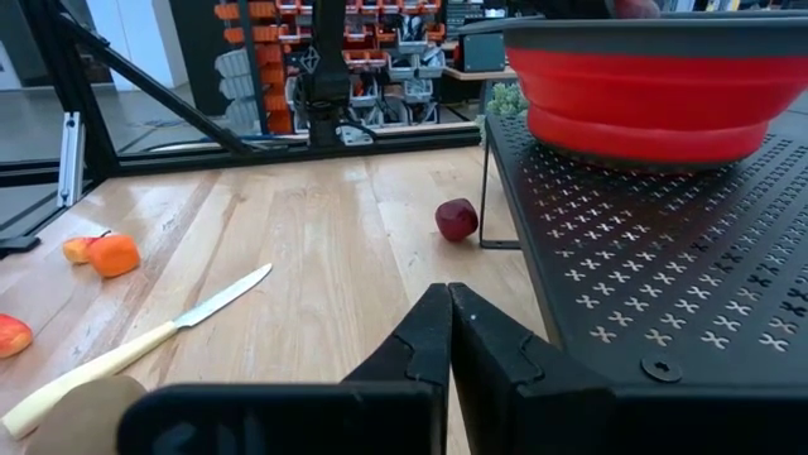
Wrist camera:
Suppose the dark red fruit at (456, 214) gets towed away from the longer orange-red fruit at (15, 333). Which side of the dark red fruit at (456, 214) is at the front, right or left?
right

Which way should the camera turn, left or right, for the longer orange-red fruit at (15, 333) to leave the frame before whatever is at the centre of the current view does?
right

